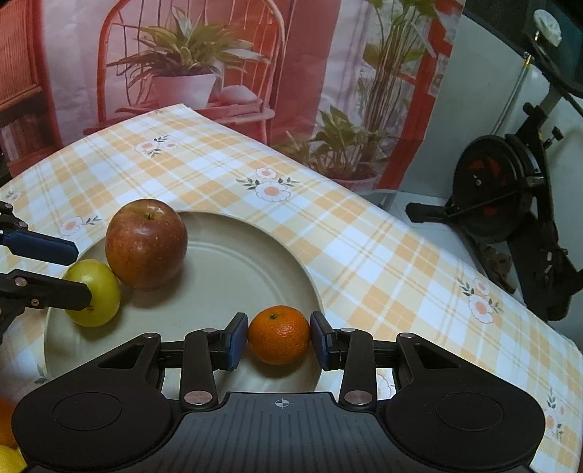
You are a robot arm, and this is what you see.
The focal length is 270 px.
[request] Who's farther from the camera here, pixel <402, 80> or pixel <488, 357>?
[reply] Pixel <402, 80>
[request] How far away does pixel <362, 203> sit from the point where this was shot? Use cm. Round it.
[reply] 32 cm
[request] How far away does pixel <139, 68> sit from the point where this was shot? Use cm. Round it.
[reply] 42 cm
